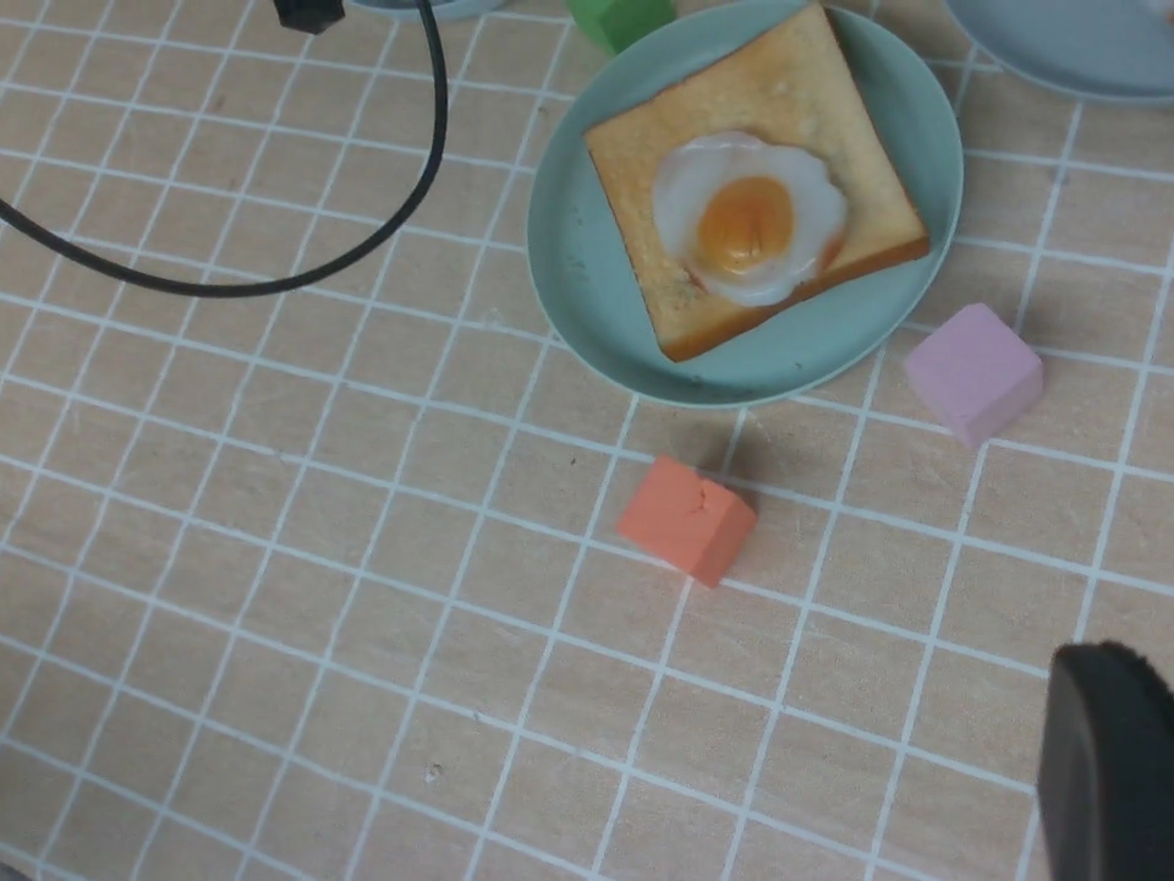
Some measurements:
1. Would 'it's to the left of the pink cube at (976, 371)' be a correct hint for locating the orange-red cube at (689, 521) in this photo?
[1] no
[2] yes
2
2. The arm nudges the pink cube at (976, 371) directly toward the orange-red cube at (689, 521). In which image direction does the pink cube at (976, 371) move, left or right?
[1] right
[2] left
2
